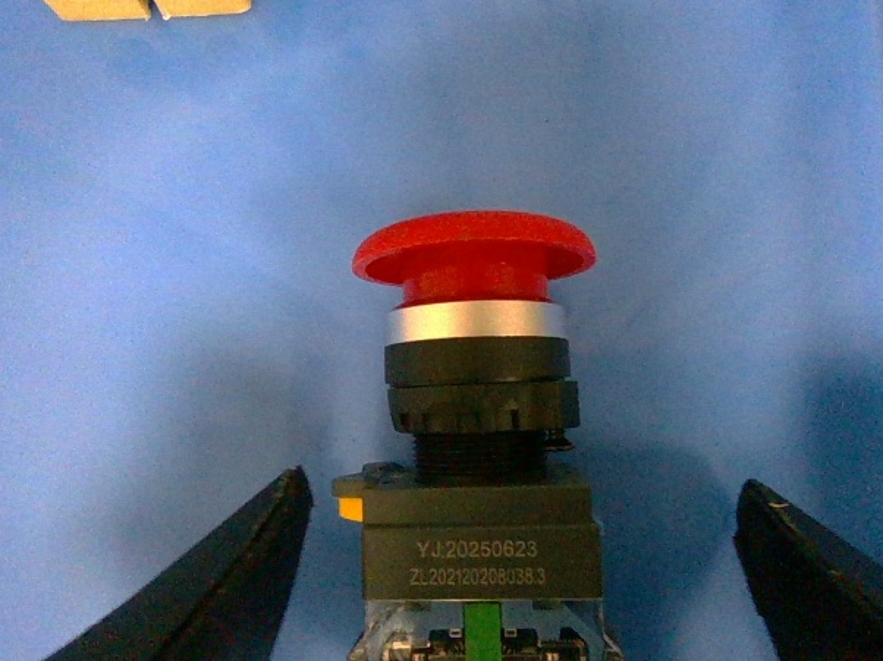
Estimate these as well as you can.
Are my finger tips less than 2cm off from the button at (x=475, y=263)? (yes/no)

no

